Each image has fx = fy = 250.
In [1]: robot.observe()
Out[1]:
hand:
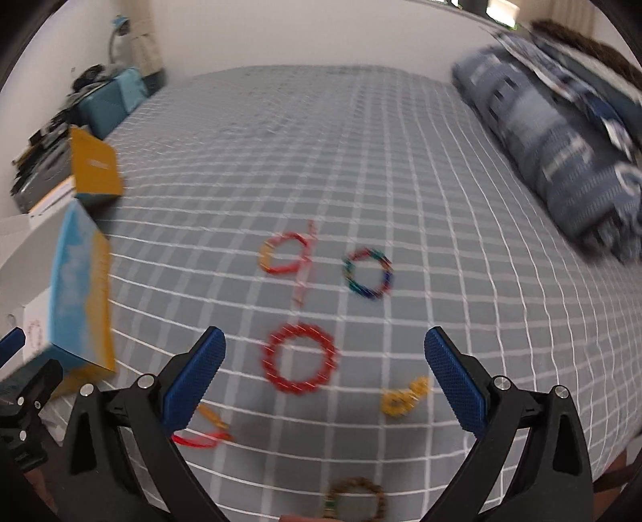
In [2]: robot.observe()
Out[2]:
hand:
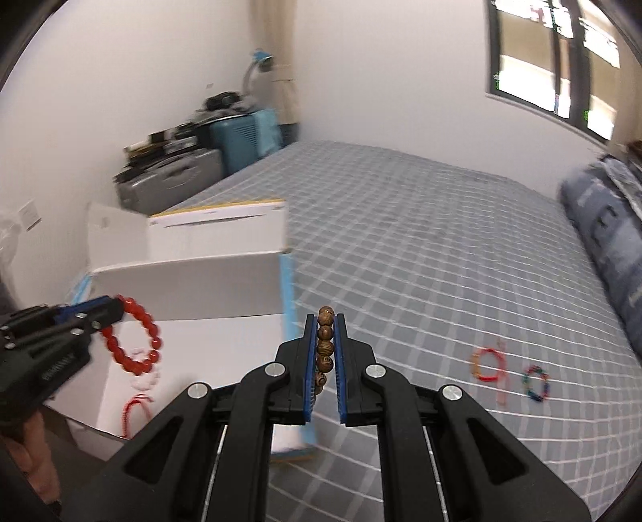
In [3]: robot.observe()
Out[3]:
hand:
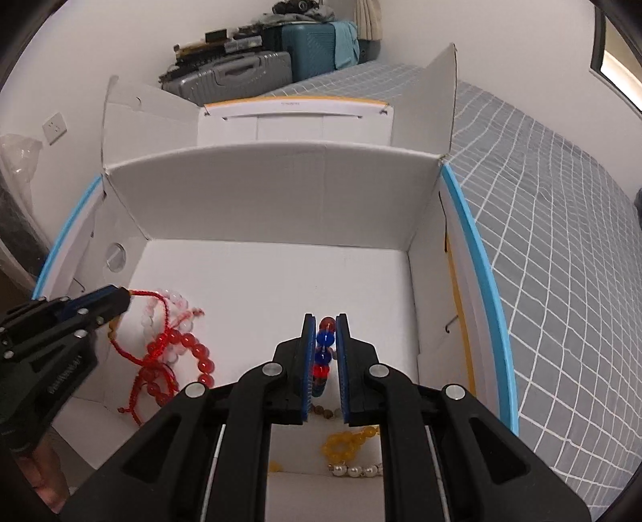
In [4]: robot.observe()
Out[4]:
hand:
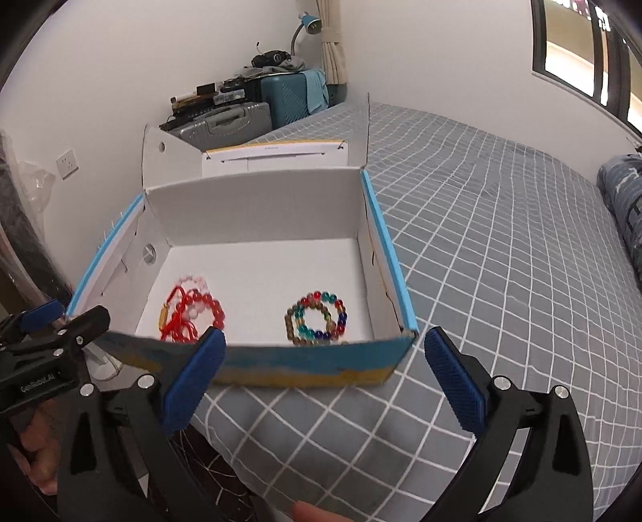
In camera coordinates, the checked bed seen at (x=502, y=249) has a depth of 0.378 metres.
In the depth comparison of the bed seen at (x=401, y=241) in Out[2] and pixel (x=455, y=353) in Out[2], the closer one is pixel (x=455, y=353) in Out[2].
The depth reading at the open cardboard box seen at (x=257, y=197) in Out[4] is 0.325 metres.
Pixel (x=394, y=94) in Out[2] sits 0.930 metres from the camera.
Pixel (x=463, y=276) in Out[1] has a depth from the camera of 0.287 metres.
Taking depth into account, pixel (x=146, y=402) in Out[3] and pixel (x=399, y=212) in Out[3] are 0.305 metres apart.
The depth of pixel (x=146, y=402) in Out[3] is 0.160 metres.
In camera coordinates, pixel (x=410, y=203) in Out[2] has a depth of 0.766 metres.
